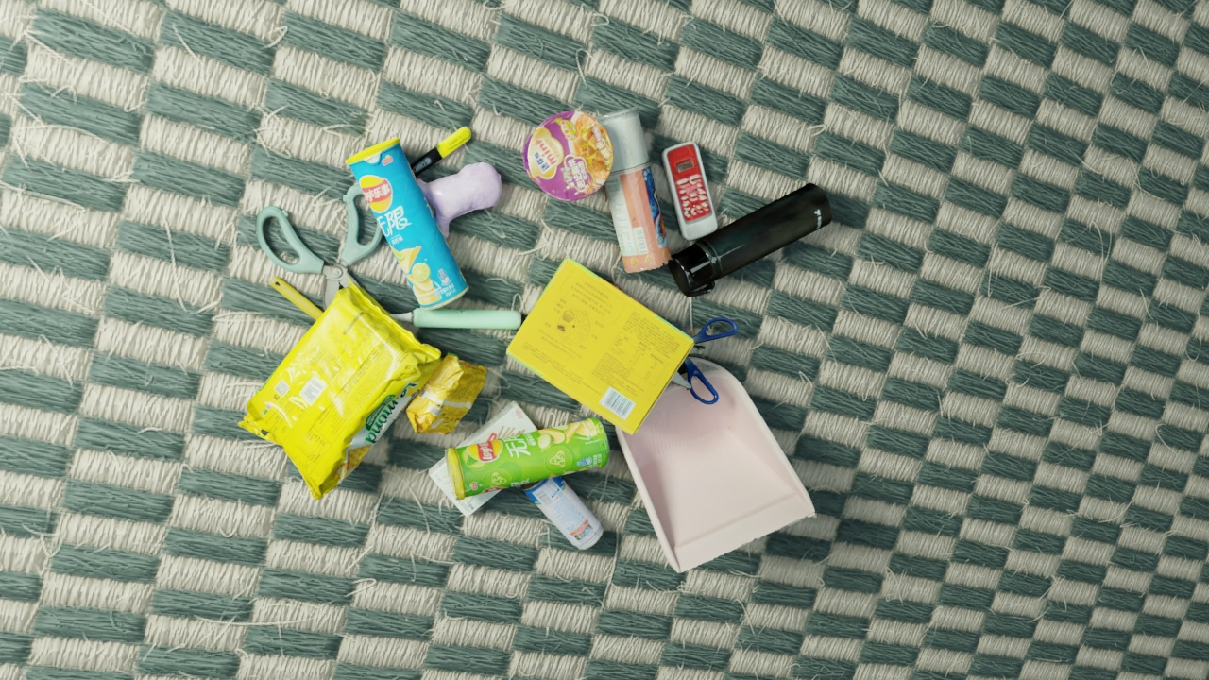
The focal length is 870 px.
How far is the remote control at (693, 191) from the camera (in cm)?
123.8
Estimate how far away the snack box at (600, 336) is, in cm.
118.3
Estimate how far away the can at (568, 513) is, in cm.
125.4
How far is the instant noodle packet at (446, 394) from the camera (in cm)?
113.8
